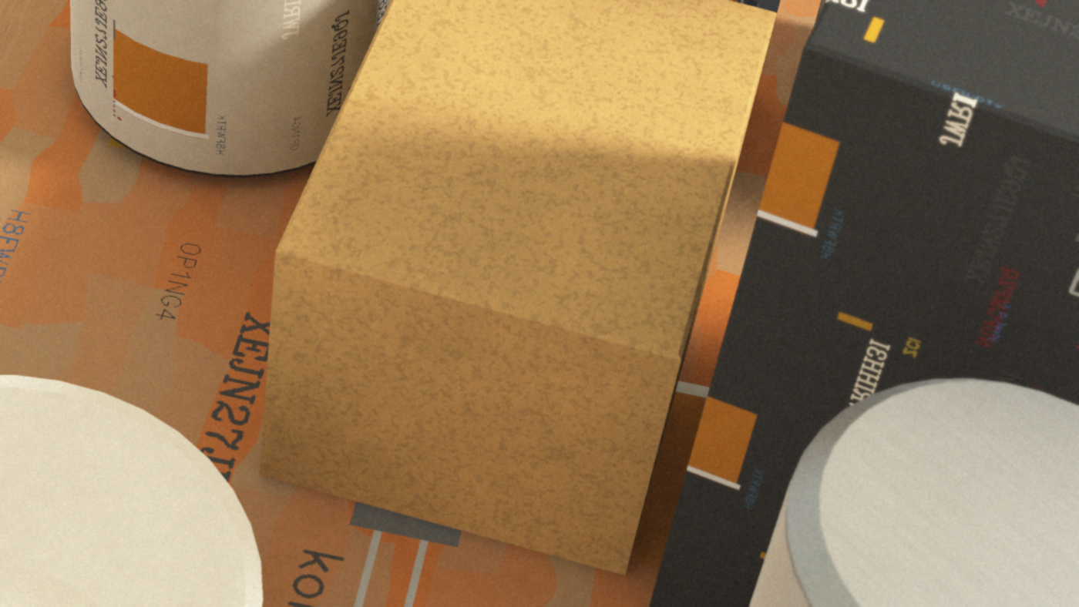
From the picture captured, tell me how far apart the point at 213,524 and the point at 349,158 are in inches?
2.94

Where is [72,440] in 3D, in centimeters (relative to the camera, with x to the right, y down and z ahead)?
(-9.0, 2.6, 46.7)

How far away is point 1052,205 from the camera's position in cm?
38.0

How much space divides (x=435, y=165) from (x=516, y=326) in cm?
4.1

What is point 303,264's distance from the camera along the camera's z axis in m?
0.450

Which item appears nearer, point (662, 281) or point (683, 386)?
point (662, 281)

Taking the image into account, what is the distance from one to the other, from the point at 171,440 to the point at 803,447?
11.9 centimetres

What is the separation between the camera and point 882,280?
0.403 meters

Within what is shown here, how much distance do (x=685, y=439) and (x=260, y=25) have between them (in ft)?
0.415

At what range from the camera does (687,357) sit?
1.757ft

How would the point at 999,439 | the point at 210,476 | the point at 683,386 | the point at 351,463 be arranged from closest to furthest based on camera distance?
the point at 999,439
the point at 210,476
the point at 351,463
the point at 683,386

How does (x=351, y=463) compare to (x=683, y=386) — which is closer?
(x=351, y=463)

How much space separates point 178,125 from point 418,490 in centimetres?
10.8

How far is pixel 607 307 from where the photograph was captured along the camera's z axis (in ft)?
1.473

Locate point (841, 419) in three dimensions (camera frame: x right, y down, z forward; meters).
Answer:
(0.046, 0.018, 0.368)

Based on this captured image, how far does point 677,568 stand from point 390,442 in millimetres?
62

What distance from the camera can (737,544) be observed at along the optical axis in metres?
0.462

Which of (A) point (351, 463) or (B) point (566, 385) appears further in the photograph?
(A) point (351, 463)

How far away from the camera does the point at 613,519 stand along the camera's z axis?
0.480m

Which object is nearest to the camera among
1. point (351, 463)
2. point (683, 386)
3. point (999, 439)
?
point (999, 439)

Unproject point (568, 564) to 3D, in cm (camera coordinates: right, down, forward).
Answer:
(0.6, 5.3, 49.3)

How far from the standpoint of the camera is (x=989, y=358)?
406 mm

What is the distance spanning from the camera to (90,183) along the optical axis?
548 millimetres
